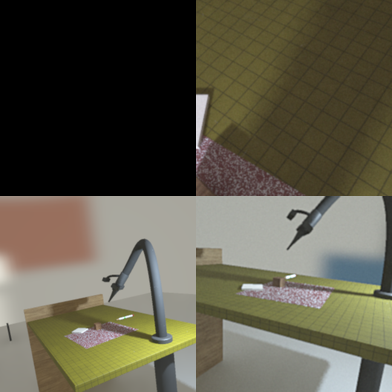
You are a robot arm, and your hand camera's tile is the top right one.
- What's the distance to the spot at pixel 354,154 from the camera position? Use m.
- 0.277 m
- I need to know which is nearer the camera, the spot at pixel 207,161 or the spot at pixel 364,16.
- The spot at pixel 207,161
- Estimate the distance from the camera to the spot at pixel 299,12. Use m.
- 0.397 m
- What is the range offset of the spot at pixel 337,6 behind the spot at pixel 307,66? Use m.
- 0.060 m
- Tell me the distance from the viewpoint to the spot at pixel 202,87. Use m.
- 0.326 m
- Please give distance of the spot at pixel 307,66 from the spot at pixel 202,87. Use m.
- 0.141 m
